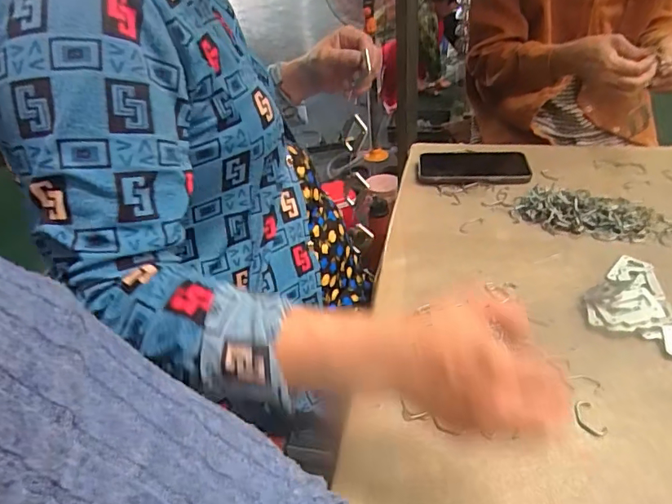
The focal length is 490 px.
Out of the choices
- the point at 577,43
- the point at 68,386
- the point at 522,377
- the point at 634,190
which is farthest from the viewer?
the point at 577,43

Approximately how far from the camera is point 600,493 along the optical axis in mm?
359

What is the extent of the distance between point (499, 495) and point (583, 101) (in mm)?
880

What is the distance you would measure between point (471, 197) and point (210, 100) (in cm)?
41.9

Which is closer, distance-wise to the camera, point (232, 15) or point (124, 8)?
point (124, 8)

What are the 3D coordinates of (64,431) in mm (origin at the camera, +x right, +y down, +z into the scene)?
(-82, 54, 149)

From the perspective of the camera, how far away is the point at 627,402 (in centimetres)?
41.7

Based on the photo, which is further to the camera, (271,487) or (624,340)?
(624,340)

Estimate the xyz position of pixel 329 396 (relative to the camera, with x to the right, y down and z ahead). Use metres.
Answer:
(-0.007, 0.169, 0.573)

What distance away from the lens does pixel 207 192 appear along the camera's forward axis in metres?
0.463

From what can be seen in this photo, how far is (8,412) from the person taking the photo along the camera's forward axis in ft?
0.457

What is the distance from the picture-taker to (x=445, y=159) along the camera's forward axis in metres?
0.774

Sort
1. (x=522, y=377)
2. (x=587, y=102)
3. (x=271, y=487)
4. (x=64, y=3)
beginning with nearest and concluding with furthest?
(x=271, y=487)
(x=522, y=377)
(x=64, y=3)
(x=587, y=102)

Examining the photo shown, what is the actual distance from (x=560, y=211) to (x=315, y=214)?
12.38 inches

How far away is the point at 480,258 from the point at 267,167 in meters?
0.273

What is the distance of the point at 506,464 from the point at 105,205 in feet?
1.155

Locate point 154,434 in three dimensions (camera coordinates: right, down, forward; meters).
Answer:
(-0.066, 0.066, 0.178)

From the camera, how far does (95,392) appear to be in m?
0.164

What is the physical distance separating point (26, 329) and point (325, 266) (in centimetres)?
45.6

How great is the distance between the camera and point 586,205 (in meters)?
0.632

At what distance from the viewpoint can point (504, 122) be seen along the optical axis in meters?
1.031

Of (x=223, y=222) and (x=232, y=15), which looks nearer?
(x=223, y=222)

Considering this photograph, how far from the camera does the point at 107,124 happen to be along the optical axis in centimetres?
32.6
